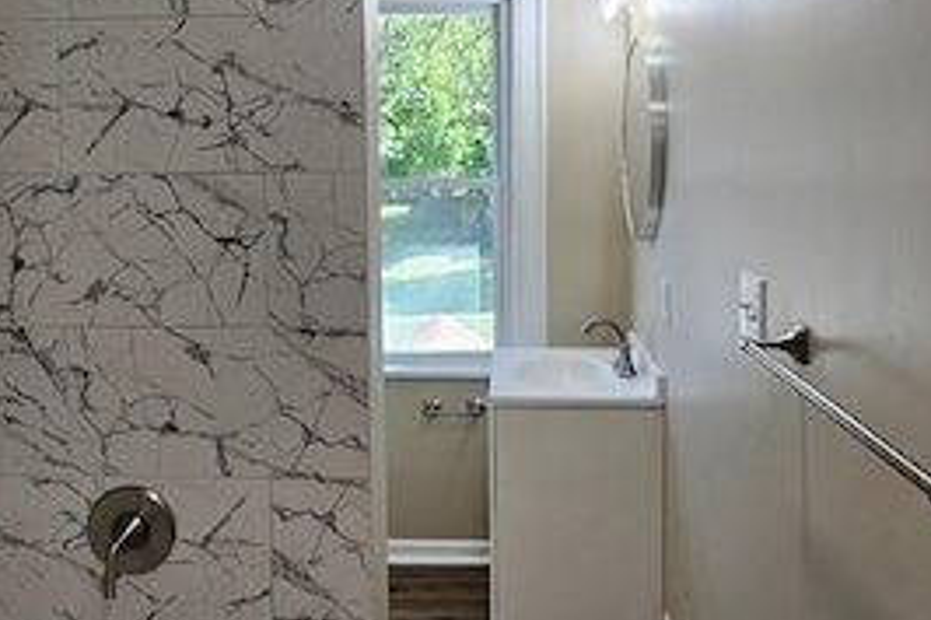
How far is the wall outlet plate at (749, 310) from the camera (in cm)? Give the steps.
Edges: (751, 271), (751, 341)
Real size ≈ 11.8 cm
Apparent size = 341 − 271 = 70 px
Focal length ≈ 930 px
Depth = focal length × real size / apparent size = 930 × 11.8 / 70 = 156.8 cm
